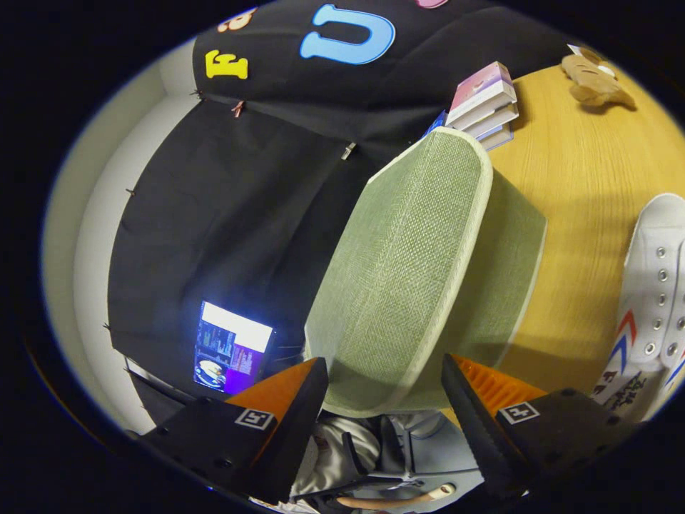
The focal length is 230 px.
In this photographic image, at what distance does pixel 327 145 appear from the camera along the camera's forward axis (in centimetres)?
102.2

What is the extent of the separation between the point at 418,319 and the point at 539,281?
17.7cm

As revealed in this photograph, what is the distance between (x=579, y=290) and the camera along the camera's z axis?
13.2 cm

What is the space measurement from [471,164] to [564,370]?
0.224 meters

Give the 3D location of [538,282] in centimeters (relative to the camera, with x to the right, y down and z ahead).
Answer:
(20.9, 3.0, 18.7)

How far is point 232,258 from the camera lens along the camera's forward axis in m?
0.991

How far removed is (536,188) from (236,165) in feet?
3.760

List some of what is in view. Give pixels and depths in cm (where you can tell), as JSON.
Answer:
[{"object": "storage box", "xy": [415, 278], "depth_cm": 13.1}, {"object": "table", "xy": [579, 178]}]

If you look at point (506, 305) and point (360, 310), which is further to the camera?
point (506, 305)

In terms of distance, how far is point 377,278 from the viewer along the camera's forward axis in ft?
0.457

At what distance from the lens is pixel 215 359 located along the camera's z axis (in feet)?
2.743

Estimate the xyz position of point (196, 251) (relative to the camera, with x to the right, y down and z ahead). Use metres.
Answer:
(-0.697, -0.036, 0.953)

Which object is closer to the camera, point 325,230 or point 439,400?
point 439,400

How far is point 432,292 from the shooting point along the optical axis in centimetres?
12.7

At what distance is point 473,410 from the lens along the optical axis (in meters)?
0.067

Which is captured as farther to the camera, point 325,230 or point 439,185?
point 325,230

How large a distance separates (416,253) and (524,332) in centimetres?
18.0

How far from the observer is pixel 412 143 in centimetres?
91.4
